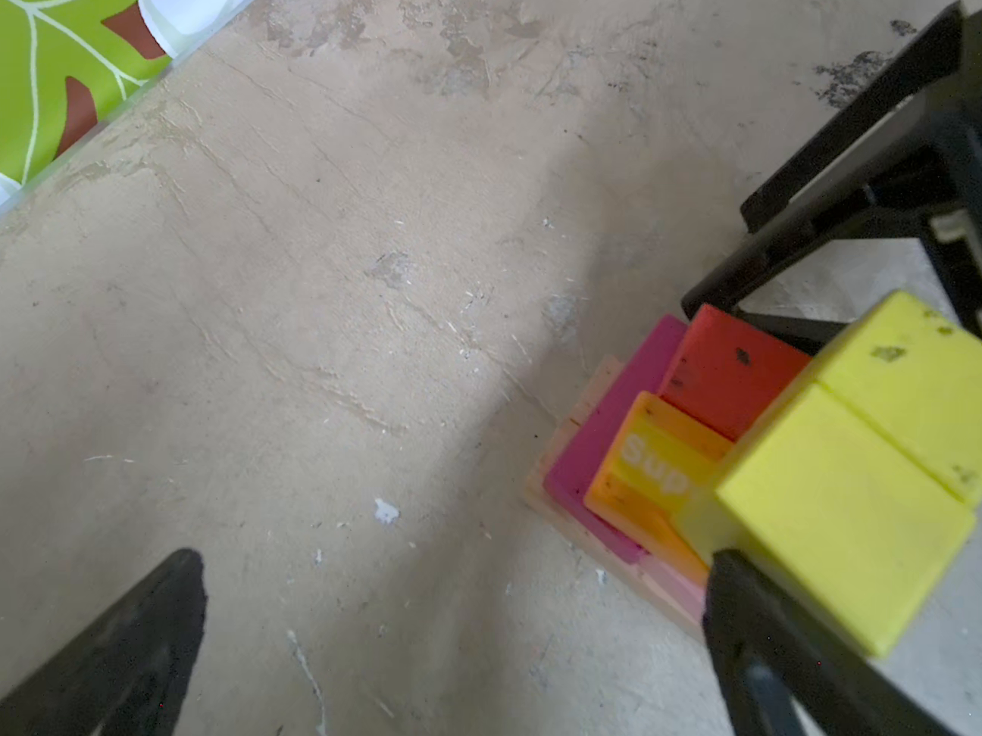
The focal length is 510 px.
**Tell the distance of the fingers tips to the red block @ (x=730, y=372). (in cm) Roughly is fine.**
About 8 cm

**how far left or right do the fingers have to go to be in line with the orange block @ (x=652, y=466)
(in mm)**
47 mm to the right

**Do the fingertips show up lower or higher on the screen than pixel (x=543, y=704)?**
Higher

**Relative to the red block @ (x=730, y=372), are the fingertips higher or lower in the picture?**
Lower

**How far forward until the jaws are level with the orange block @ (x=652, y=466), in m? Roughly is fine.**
About 0.03 m

